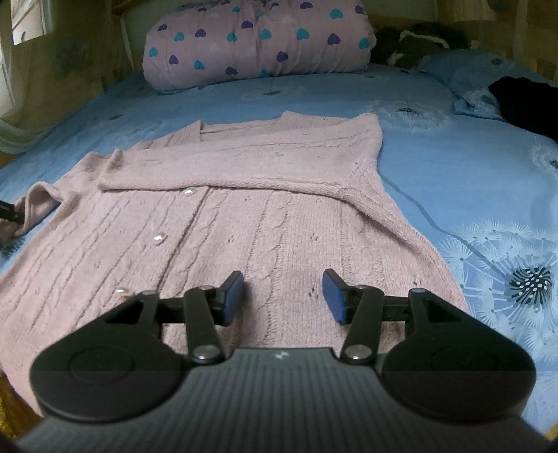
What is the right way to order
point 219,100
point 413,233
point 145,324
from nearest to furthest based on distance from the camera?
point 145,324, point 413,233, point 219,100

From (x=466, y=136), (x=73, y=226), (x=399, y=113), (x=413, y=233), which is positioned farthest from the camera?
(x=399, y=113)

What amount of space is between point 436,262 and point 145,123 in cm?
69.1

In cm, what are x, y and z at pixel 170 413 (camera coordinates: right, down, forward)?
(-2.1, 3.7, 3.5)

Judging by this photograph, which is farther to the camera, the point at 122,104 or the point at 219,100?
the point at 122,104

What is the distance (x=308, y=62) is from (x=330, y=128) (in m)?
0.56

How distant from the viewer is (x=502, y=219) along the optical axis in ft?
0.61

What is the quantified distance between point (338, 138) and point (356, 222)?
0.16 metres

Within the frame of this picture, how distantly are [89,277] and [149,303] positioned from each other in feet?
0.51

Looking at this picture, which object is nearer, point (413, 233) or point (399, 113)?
point (413, 233)

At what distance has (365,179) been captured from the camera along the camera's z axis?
22.9 centimetres

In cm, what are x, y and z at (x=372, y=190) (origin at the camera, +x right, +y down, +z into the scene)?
(7.7, -2.1, 21.5)

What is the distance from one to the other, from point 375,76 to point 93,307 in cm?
91.3

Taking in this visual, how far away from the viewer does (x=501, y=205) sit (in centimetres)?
20.0

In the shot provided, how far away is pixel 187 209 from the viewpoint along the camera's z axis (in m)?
0.24

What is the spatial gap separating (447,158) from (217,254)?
0.29 metres

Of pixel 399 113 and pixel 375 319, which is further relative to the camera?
pixel 399 113

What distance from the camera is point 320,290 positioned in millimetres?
155

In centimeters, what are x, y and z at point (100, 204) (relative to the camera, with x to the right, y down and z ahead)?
(-24.3, -1.4, 28.3)

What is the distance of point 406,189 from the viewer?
0.785 feet

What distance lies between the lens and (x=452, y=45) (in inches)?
30.94

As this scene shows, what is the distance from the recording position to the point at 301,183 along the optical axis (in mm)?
246

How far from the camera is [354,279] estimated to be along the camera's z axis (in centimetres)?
15.7
